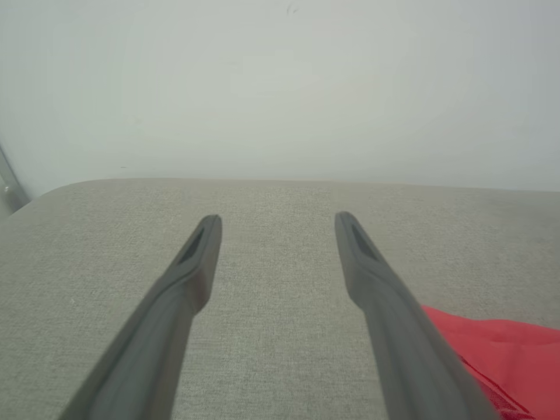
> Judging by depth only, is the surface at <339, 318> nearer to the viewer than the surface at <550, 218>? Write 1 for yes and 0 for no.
1
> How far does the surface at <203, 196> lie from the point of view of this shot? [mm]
435
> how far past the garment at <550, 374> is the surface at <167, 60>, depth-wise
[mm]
353
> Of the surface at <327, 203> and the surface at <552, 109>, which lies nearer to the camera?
surface at <327, 203>
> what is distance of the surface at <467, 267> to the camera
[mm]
301
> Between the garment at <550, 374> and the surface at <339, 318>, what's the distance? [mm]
160
